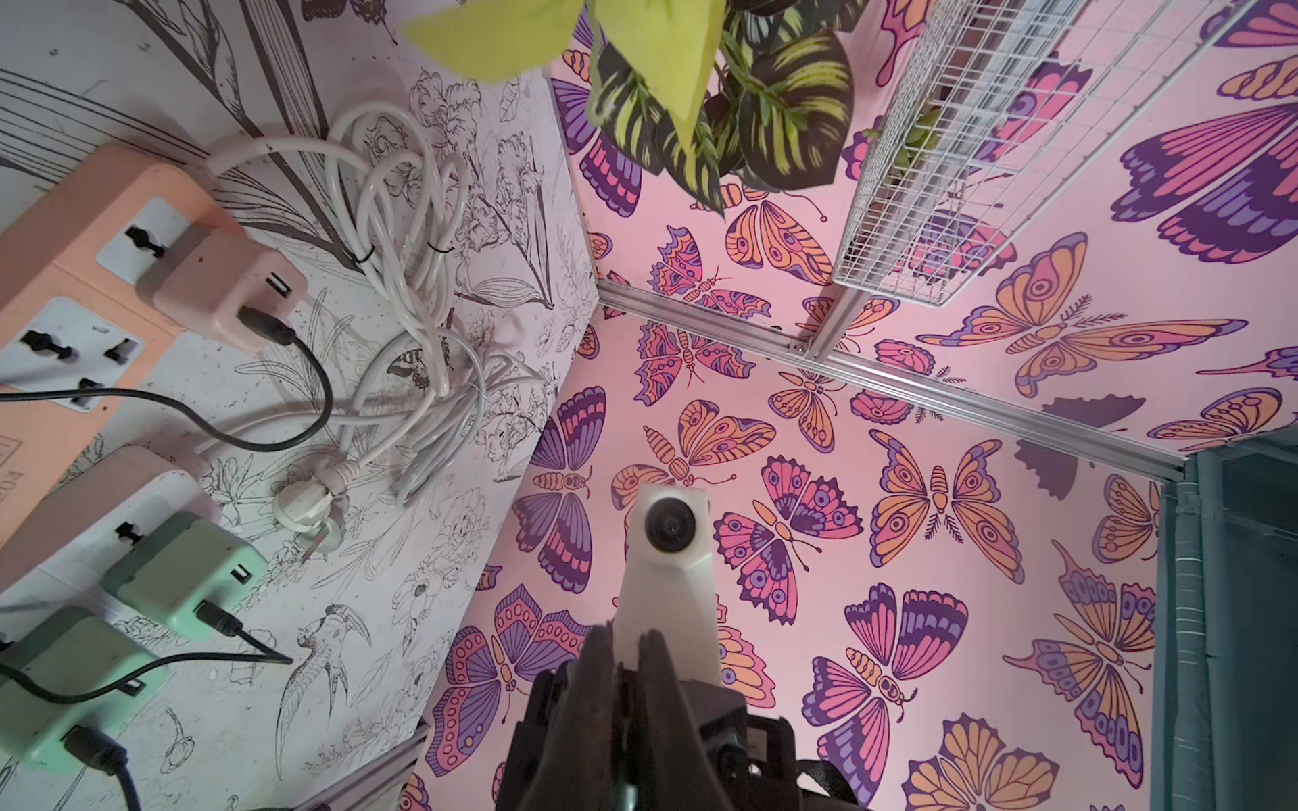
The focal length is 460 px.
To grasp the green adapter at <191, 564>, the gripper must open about 0.053 m.
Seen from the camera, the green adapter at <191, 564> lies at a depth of 0.214 m.
